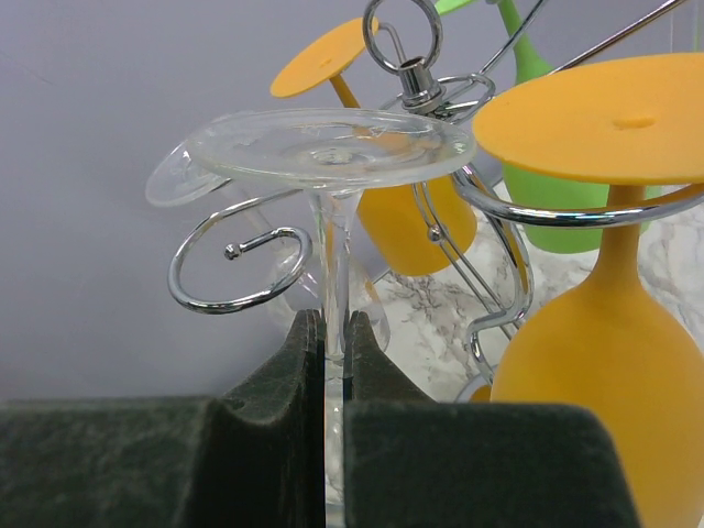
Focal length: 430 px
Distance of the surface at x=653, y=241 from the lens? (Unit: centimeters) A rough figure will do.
47 centimeters
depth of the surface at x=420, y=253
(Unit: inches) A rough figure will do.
12 inches
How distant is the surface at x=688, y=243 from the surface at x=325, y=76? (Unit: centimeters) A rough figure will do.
43 centimeters
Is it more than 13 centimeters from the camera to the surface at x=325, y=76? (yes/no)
Yes
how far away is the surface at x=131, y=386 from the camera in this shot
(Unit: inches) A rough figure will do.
21 inches
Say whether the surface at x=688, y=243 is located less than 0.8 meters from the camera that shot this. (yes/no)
Yes
